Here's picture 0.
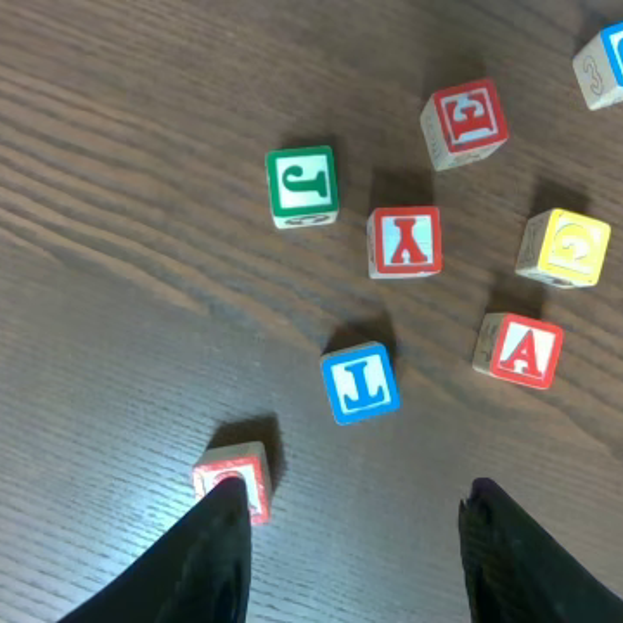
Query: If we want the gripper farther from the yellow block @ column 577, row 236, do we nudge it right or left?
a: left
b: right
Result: a
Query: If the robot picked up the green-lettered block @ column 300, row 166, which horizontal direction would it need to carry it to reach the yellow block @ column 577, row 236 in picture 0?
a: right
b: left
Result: a
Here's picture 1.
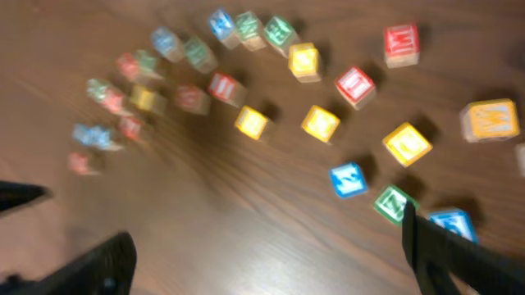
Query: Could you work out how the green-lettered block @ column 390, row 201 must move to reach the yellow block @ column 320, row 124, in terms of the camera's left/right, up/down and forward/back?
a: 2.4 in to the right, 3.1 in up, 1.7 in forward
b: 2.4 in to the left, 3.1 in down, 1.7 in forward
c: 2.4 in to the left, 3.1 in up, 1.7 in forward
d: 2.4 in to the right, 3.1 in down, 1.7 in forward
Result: c
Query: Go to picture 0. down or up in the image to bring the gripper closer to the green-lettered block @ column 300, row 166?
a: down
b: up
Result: b
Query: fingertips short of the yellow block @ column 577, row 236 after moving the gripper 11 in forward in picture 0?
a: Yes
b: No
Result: b
